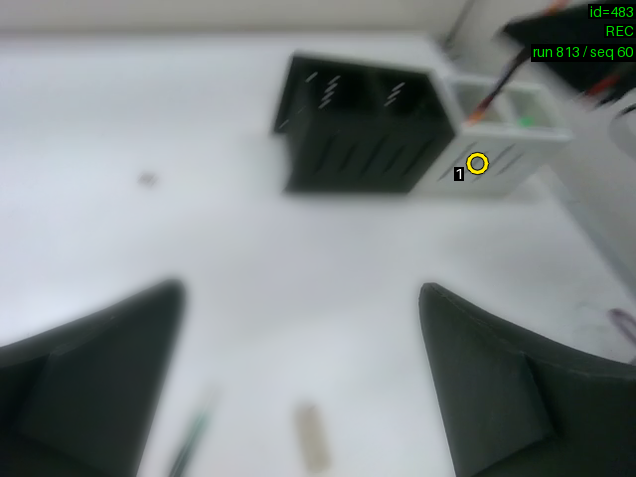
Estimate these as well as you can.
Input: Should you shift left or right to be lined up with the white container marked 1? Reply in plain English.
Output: Right for the white container marked 1.
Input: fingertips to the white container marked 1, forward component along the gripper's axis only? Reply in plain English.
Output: Approx. 332 mm.
